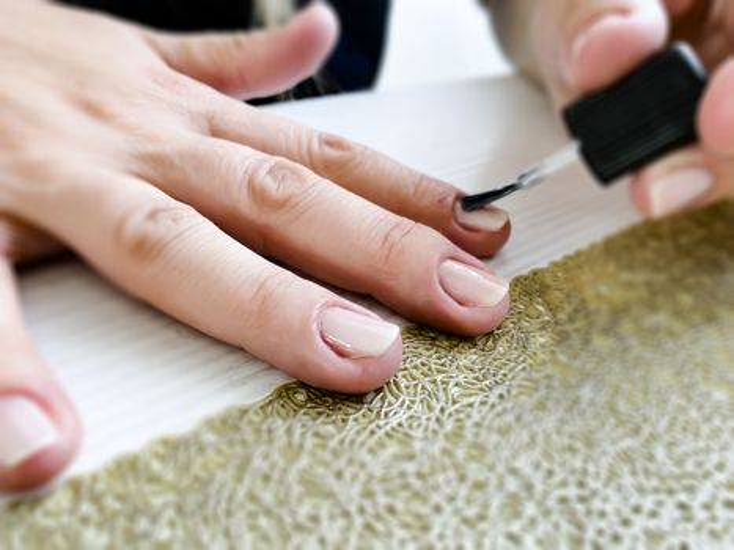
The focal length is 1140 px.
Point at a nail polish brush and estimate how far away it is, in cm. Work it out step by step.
Pixel: (624, 124)
Endpoints: (464, 209), (703, 74)
Apparent size = sqrt((703 - 464)^2 + (209 - 74)^2) = 274 px
True size: about 5.5 cm
Distance = focal length * true size / apparent size = 1140 * 5.5 / 274 = 22.9 cm
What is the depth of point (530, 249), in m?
0.24
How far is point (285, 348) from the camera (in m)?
0.20
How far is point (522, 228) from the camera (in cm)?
24.5
